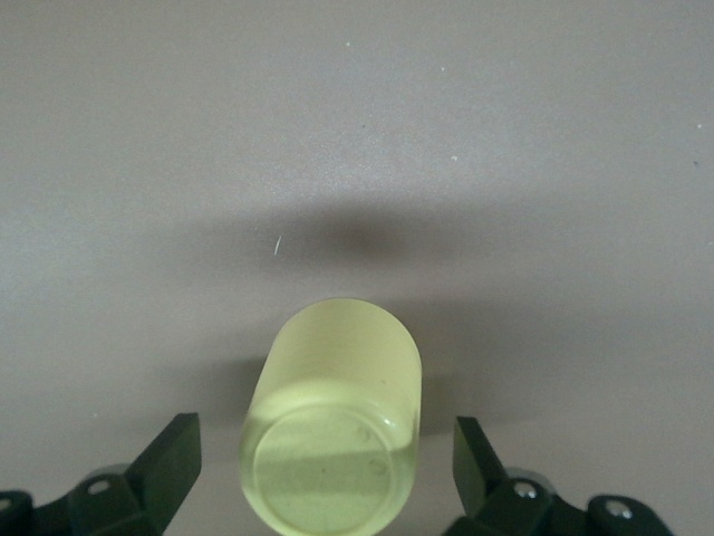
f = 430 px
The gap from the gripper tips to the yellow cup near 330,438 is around 36 millimetres.
